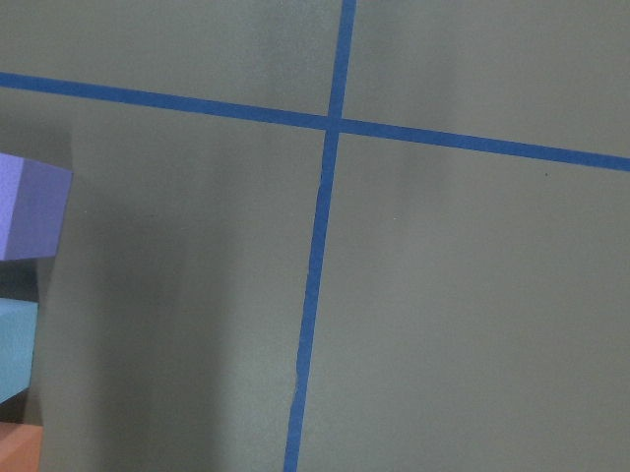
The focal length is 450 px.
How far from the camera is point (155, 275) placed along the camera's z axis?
32.4 cm

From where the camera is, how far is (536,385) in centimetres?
34.3

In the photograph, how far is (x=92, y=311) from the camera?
0.32 metres

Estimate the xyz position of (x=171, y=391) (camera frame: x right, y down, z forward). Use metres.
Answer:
(-0.103, 0.113, 0.325)

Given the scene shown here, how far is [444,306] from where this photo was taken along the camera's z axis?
338 mm

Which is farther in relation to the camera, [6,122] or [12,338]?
[6,122]

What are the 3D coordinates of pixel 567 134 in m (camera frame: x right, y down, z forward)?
(0.191, -0.076, 0.343)

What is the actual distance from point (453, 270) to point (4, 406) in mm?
336

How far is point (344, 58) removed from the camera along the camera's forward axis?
0.33 meters

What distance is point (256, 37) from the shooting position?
1.072 feet

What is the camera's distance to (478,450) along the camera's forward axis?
0.34 metres

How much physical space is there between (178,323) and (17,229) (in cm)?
11.8

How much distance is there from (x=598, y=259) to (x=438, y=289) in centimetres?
12.7

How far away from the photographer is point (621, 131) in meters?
0.35

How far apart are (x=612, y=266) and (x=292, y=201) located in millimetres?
249

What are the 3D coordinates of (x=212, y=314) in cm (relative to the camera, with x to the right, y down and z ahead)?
(-7.4, 5.8, 32.7)

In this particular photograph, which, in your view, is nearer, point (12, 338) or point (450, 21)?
point (12, 338)

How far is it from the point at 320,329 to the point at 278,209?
9.3cm

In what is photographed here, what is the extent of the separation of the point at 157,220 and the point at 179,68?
0.11 m

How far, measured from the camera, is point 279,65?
1.076 feet
